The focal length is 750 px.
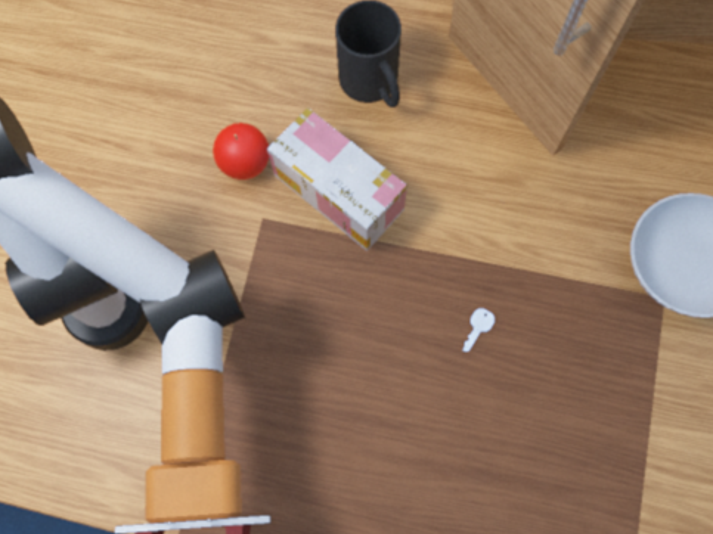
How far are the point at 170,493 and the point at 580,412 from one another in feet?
1.409

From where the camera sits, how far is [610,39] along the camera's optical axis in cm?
66.6

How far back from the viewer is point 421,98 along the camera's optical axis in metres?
0.906

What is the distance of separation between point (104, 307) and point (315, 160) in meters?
0.268

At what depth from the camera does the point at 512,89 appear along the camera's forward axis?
2.840ft

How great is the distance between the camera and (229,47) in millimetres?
932

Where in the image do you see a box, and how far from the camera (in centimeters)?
[337, 179], 79.8 centimeters

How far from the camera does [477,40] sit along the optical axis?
0.870 m

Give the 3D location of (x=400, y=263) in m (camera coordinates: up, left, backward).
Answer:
(0.004, -0.048, -0.844)

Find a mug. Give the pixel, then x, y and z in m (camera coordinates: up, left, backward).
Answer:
(369, 37), at (0.271, -0.014, -0.897)

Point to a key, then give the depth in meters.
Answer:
(479, 326), 0.817 meters

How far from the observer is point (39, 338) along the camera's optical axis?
824 millimetres

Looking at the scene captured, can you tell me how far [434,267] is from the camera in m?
0.842

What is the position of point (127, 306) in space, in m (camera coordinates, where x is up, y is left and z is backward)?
(-0.043, 0.248, -0.798)

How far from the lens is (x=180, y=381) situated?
642mm
